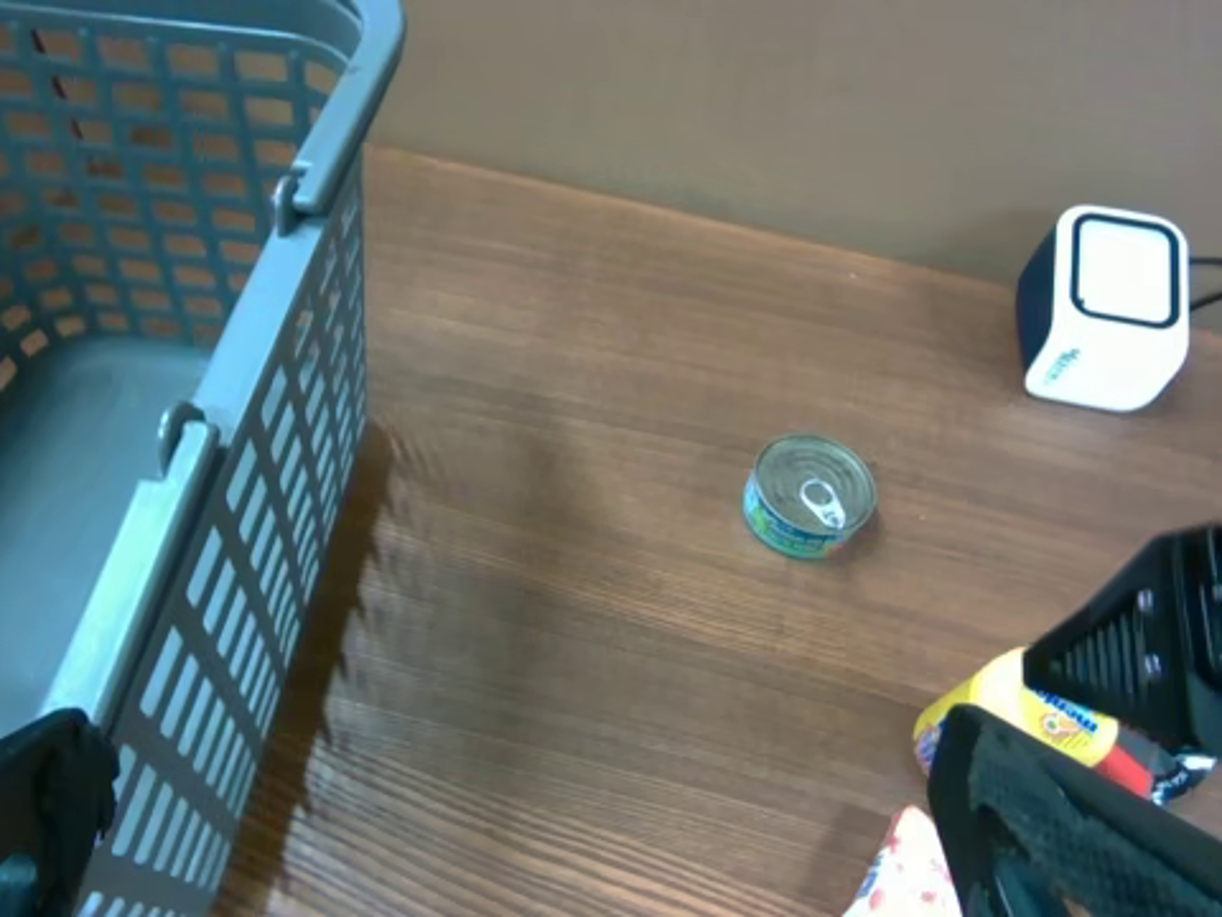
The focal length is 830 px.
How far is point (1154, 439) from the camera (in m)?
0.580
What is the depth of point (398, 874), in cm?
40.9
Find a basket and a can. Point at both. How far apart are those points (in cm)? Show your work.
Basket: at (36, 271), depth: about 50.8 cm
Can: at (810, 485), depth: about 51.1 cm
Gap across the image: about 49.8 cm
Depth gap = 51.1 - 50.8 = 0.3 cm
Straight-line distance = sqrt(gap across the image^2 + depth gap^2) = sqrt(49.8^2 + 0.3^2) = 49.8 cm
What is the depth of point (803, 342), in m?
0.623
